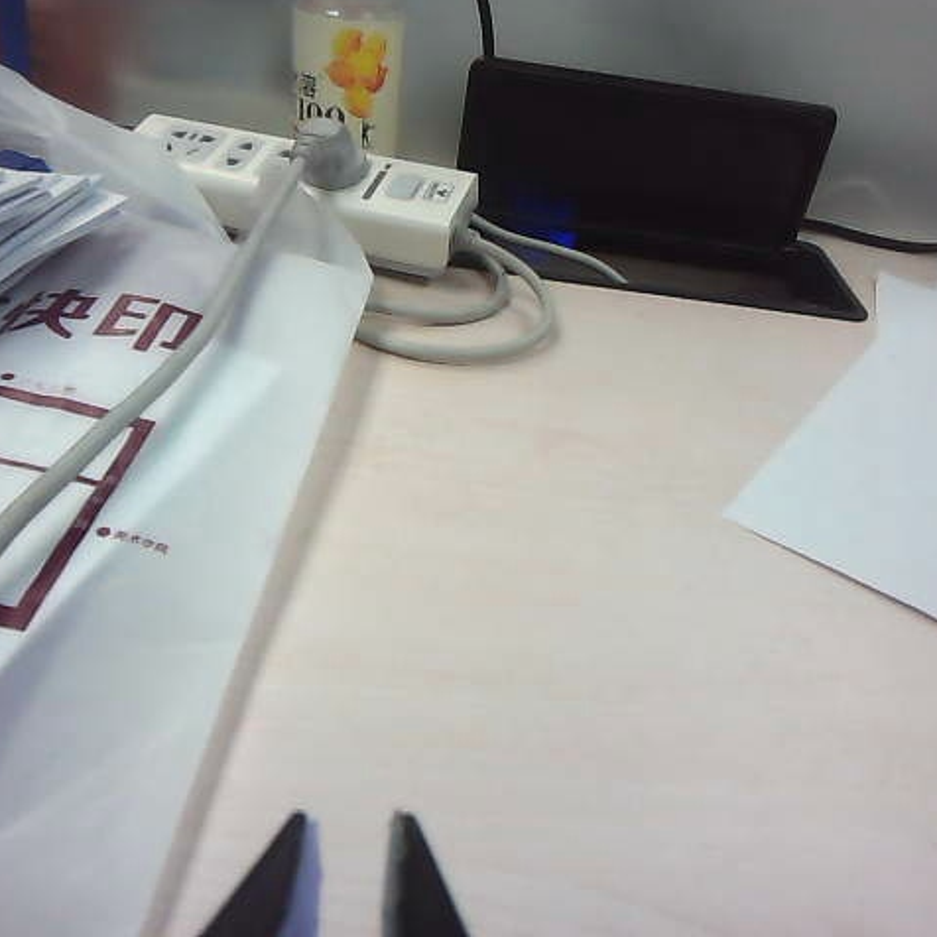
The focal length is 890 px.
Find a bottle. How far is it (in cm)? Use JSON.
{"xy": [347, 32], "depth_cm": 48.7}
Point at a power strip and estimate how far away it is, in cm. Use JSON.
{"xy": [404, 213], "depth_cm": 45.4}
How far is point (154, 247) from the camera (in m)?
0.394
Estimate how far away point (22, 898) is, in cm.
19.7
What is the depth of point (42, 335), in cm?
33.5
